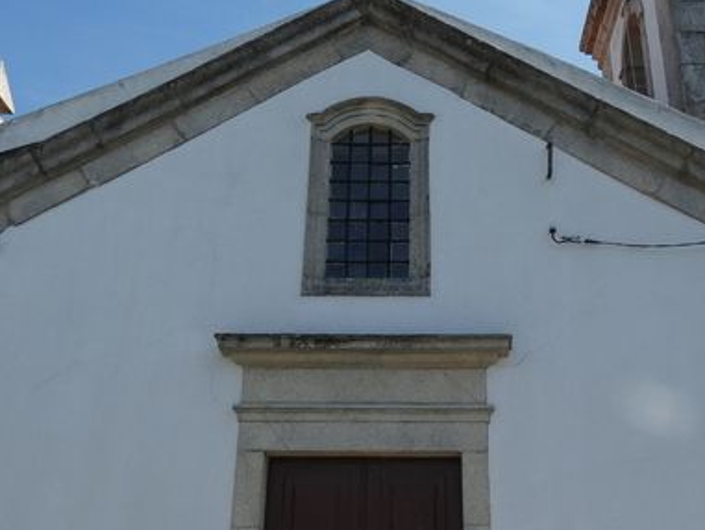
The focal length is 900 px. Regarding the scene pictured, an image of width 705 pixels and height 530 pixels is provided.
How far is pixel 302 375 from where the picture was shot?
6.80 metres

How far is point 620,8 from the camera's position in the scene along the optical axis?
39.8 ft

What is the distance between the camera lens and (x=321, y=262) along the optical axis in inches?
289

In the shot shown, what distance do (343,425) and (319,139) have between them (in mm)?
2578

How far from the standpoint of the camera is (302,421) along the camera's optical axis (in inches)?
263

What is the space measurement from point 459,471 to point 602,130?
123 inches

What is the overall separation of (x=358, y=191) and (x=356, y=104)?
0.79 meters

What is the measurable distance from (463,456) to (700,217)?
2.78m

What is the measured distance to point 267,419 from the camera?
6.67 m

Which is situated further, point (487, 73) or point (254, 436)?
point (487, 73)

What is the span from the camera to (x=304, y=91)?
815 cm

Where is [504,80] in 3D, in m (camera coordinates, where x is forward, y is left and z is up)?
(7.83, -1.33, 1.59)

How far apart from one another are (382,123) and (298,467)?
10.2ft

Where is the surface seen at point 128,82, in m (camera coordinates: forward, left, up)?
(8.30, 1.95, 1.59)

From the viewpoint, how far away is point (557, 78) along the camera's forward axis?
764 cm

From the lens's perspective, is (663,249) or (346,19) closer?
(663,249)

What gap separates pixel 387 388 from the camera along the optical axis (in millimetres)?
6730

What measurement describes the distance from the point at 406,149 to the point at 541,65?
4.83ft

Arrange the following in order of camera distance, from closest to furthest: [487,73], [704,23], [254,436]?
[254,436], [487,73], [704,23]

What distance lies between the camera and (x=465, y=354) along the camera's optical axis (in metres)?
6.66

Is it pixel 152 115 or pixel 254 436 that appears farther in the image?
pixel 152 115

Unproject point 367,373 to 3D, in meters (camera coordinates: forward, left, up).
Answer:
(6.79, -0.12, -0.82)

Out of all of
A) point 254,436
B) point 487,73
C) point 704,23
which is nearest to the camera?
point 254,436
